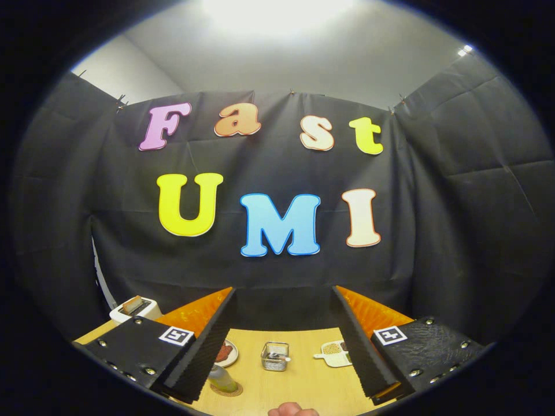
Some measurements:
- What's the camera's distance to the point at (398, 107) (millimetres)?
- About 818mm.
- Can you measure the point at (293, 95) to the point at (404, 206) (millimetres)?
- I get 888mm.
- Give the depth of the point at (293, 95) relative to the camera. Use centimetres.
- I'd say 88.0cm.
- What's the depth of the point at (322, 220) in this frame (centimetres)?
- It's 78.3cm away.
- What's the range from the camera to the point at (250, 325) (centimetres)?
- 69.7cm or so.
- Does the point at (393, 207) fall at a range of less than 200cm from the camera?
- Yes
